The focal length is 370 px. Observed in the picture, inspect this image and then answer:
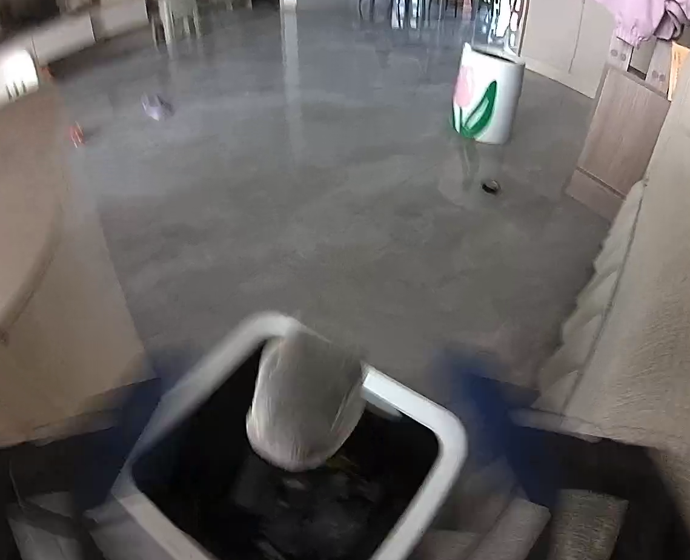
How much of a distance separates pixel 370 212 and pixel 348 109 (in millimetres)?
595

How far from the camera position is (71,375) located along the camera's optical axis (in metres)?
0.23

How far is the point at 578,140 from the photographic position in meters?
1.19

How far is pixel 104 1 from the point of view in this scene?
1631 millimetres

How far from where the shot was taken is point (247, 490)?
1.282 feet

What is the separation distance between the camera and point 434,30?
249.5 cm

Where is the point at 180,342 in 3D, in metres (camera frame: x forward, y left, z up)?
(0.588, 0.280, -0.111)

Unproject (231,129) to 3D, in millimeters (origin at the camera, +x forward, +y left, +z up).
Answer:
(1098, 367, 487)

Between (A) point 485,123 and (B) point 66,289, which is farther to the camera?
(A) point 485,123

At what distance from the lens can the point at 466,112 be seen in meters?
1.06

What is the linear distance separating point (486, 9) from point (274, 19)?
2622mm

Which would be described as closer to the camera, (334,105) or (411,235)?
(411,235)

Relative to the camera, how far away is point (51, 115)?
0.33 m

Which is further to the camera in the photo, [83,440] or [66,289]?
[66,289]

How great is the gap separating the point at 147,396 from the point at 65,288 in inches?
7.76

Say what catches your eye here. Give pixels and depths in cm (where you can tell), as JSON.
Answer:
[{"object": "grey wad", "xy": [308, 409]}, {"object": "white bin", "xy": [444, 454], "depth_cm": 23.6}]

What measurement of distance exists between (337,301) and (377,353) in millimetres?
126

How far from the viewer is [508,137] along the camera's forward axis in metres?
1.11
